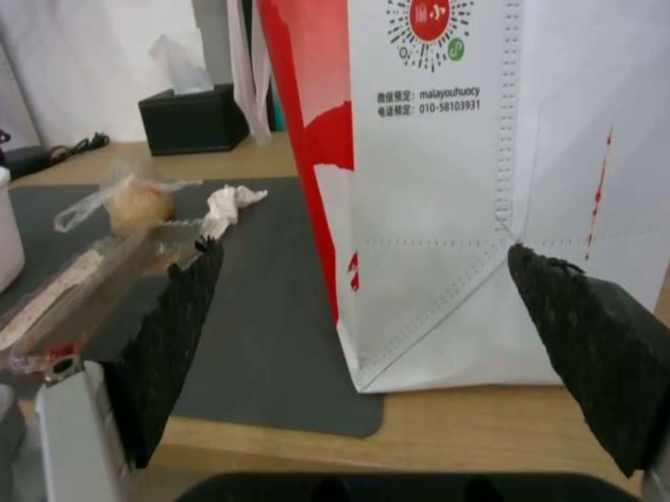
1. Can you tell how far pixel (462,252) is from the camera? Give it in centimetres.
Around 21.5cm.
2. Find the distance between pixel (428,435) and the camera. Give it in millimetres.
236mm.
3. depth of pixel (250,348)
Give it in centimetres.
I'd say 30.6cm.
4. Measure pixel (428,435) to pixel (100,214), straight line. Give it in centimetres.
It comes to 54.1cm.
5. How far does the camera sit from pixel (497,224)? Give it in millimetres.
I'd estimate 207mm.
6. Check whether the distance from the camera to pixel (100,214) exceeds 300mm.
yes
